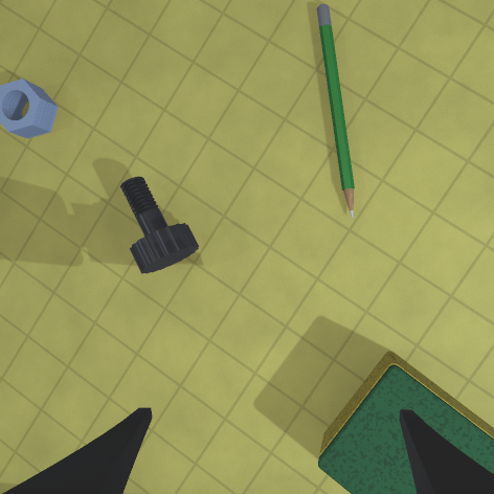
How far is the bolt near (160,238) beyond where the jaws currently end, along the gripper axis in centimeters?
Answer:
9.8 cm
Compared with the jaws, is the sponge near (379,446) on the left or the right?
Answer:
right
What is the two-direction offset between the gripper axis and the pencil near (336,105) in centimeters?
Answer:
right by 3.2 cm / up by 11.5 cm
